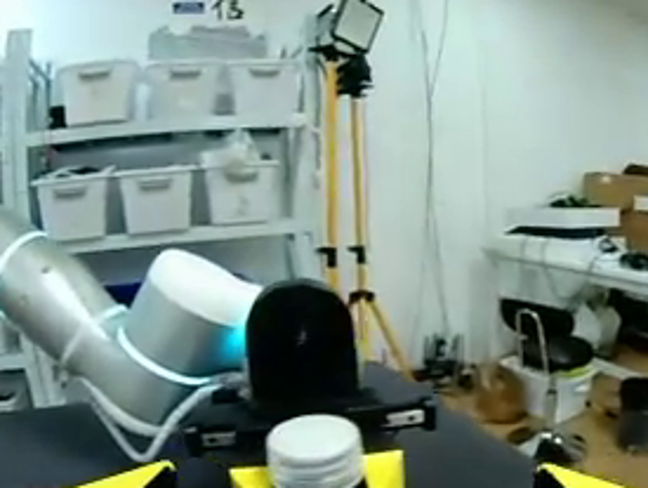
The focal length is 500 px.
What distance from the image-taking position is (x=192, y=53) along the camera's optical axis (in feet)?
7.326

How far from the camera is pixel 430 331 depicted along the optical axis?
2.704m

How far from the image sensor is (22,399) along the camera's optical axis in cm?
173.8

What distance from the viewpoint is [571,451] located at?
1.725 metres

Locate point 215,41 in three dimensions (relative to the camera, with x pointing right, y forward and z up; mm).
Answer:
(-537, 2262, 1000)

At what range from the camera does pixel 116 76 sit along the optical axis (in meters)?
1.639

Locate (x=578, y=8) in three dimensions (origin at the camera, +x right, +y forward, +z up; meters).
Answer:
(1.765, 2.951, 1.756)

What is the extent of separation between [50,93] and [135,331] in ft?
6.449

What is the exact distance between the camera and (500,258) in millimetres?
2403

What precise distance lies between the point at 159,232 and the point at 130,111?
47.1 cm

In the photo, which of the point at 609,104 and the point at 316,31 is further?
the point at 609,104

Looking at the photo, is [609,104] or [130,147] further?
[609,104]

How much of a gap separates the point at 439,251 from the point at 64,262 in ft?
7.873

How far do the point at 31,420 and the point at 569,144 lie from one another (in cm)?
323.1

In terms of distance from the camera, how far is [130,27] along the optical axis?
2131 millimetres

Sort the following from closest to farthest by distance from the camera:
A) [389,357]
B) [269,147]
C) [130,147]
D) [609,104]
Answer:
[130,147] → [269,147] → [389,357] → [609,104]

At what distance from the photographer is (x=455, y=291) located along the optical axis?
2.738 metres

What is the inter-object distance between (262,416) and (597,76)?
3.620 metres

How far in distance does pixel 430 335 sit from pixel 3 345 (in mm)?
2169

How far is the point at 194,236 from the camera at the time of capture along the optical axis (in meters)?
1.803

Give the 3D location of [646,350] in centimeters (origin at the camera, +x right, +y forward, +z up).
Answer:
(209.3, 268.4, -64.0)

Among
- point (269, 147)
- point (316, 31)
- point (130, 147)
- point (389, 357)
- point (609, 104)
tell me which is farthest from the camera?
point (609, 104)

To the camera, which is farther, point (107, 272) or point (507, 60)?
point (507, 60)
